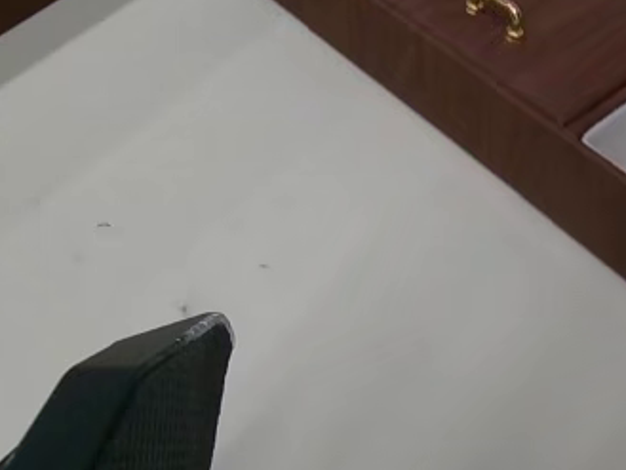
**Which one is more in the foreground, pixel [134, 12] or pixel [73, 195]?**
pixel [73, 195]

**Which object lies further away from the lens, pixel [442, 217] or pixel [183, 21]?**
pixel [183, 21]

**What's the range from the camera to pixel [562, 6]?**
0.202 meters

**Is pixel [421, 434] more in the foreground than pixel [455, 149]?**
yes

